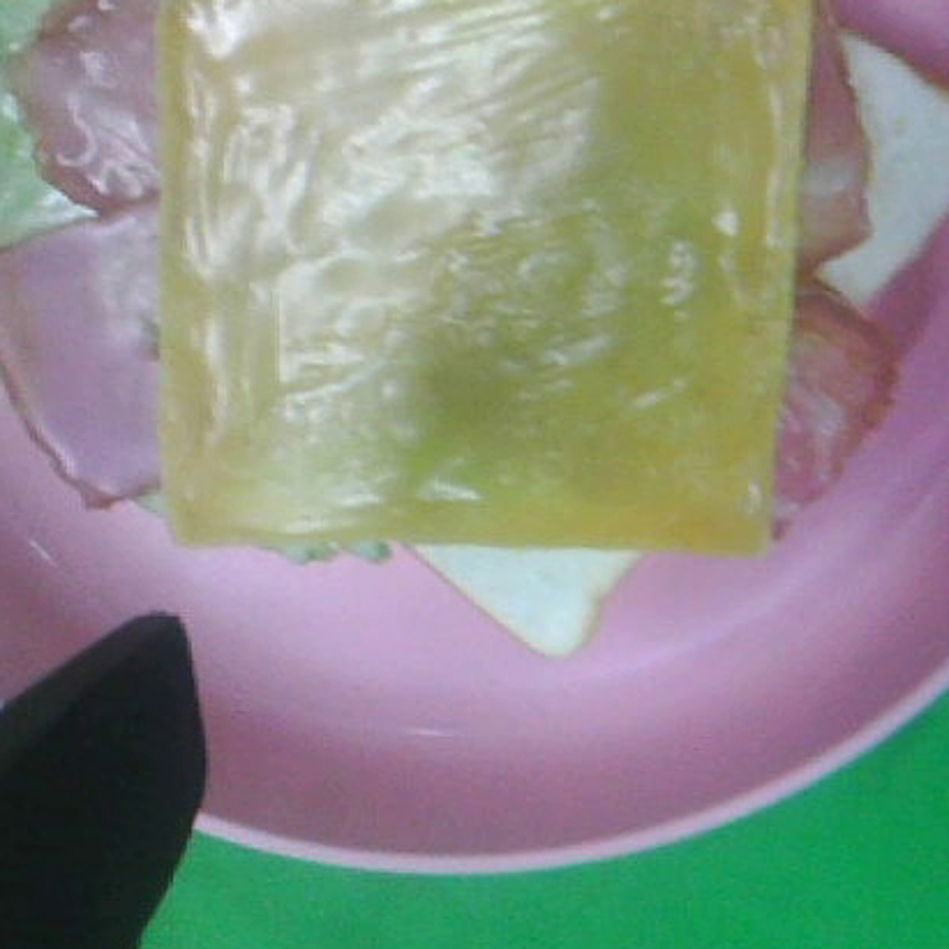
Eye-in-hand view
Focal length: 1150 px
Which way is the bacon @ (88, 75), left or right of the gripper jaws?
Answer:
left
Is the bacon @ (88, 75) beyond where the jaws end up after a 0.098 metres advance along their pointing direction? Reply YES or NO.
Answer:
NO
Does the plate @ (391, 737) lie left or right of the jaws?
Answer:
left
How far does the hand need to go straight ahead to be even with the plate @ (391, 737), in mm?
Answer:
64
